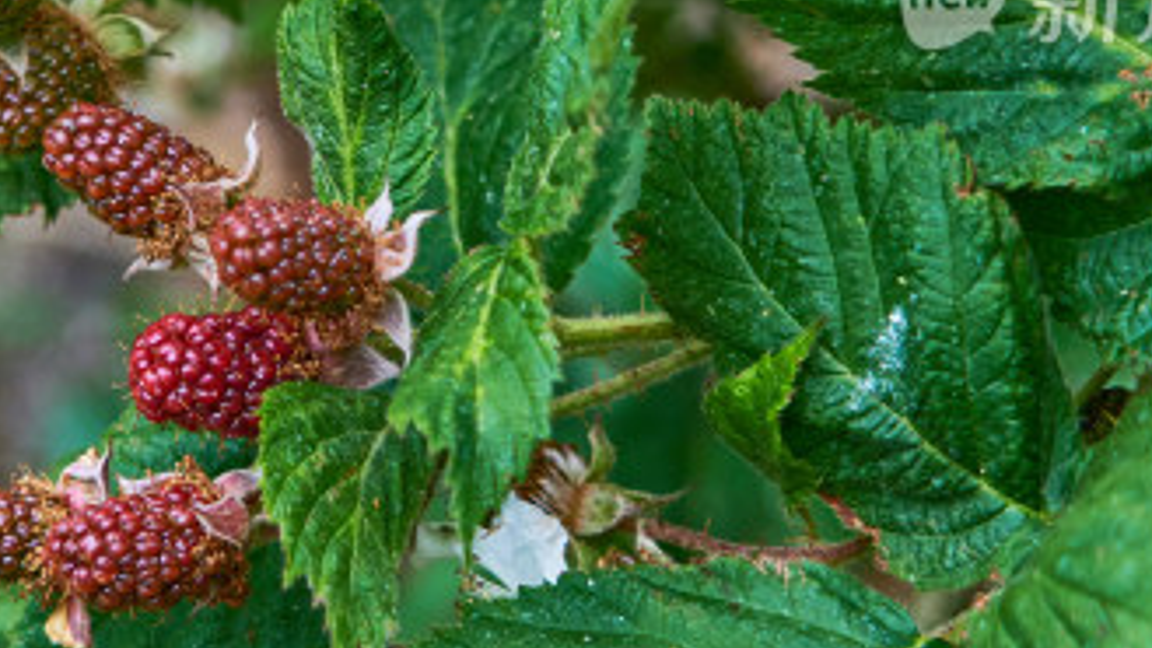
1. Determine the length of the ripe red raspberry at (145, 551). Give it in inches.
0.8 in
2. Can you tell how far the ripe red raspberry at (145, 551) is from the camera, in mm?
335 mm
